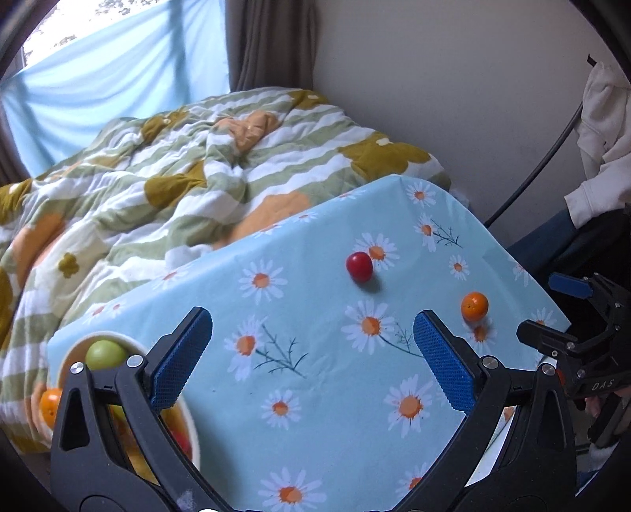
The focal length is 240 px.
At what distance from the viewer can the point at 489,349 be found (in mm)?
232

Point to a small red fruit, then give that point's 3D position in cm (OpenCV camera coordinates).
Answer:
(359, 267), at (5.0, 2.9, 26.6)

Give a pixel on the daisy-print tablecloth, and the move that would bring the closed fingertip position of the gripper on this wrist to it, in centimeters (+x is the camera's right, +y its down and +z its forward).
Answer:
(315, 386), offset (0.2, 10.7, 7.6)

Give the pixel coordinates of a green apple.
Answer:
(106,353)

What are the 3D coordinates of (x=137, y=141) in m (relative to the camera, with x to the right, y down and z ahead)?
(-0.678, -0.383, 0.692)

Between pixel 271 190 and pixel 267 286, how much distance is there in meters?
0.380

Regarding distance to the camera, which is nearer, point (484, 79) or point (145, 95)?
point (484, 79)

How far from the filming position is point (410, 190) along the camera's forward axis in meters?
0.387

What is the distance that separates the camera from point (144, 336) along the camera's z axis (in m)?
0.208

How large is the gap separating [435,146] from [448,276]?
0.676 meters

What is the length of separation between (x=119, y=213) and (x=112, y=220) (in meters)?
0.028

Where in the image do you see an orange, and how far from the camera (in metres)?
(474, 305), 0.238 metres

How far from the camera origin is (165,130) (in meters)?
0.746

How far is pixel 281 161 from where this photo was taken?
691mm

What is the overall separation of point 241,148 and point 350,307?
0.618 m

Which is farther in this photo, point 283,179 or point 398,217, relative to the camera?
point 283,179

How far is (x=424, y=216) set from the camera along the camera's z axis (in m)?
0.354

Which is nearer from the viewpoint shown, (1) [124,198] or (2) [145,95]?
(1) [124,198]

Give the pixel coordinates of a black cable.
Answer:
(555, 147)

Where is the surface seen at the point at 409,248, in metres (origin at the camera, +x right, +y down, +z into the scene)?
(0.130, 0.010, 0.315)

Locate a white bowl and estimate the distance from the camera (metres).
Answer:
[118, 338], 0.170 metres

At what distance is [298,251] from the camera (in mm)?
296

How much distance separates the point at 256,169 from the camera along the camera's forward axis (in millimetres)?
675
